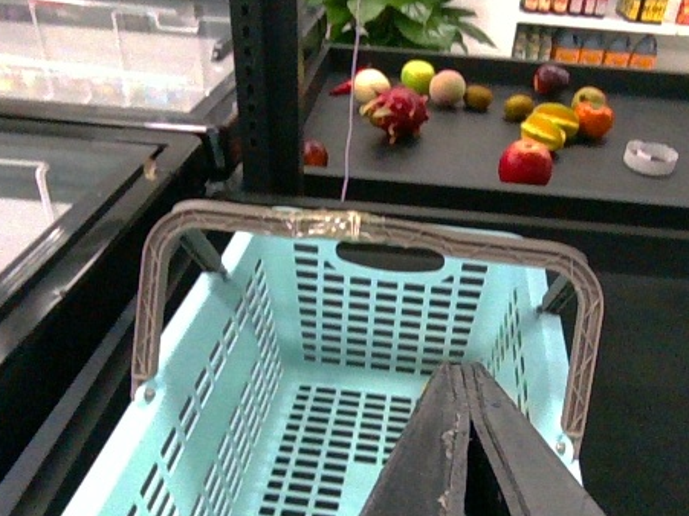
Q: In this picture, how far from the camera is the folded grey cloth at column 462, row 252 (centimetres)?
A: No folded grey cloth in view.
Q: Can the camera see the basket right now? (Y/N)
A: Y.
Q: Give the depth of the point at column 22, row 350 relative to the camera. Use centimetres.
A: 51.5
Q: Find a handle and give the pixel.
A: column 367, row 220
